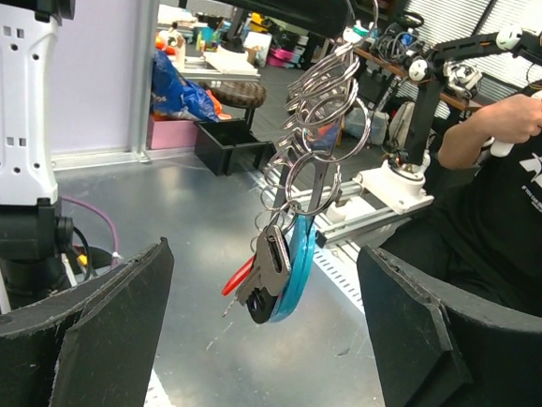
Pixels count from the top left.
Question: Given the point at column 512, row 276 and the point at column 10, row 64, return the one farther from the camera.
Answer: point at column 512, row 276

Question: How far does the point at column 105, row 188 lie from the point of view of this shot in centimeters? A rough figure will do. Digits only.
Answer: 68

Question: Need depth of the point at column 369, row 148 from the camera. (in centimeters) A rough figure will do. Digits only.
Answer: 342

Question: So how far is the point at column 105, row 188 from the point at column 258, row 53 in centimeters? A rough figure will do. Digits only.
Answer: 421

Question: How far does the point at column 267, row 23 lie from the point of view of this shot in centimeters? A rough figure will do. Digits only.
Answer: 456

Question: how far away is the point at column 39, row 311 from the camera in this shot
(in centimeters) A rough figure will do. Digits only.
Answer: 8

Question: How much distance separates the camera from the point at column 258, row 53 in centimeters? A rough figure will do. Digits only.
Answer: 448

